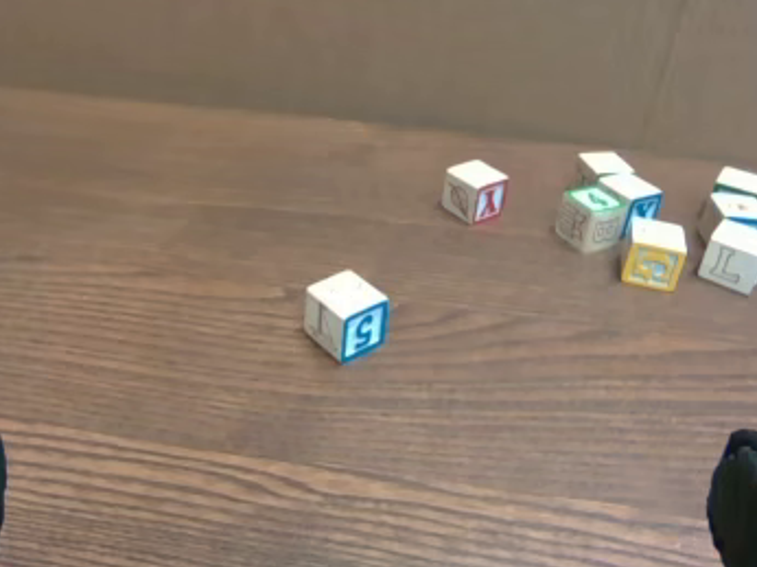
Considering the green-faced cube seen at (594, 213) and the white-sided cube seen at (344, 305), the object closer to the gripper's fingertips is the white-sided cube.
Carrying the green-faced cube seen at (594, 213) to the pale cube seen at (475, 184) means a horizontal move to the left in the frame.
